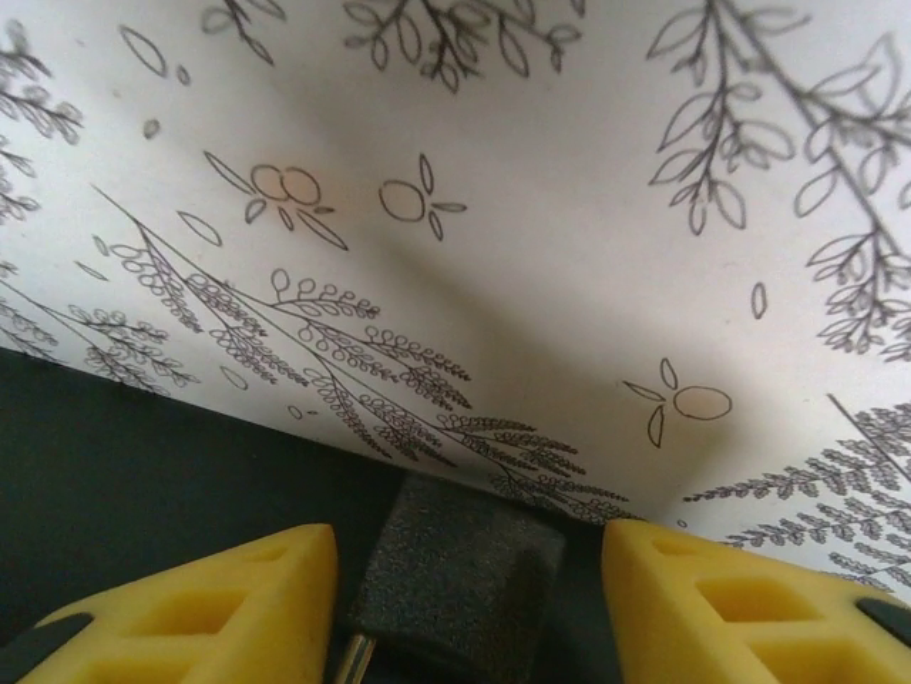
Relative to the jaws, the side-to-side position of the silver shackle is 0.8 inches to the left.
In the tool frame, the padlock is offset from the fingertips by 0.1 inches to the left, 0.4 inches down and 0.1 inches forward.
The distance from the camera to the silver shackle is 3.8 inches.
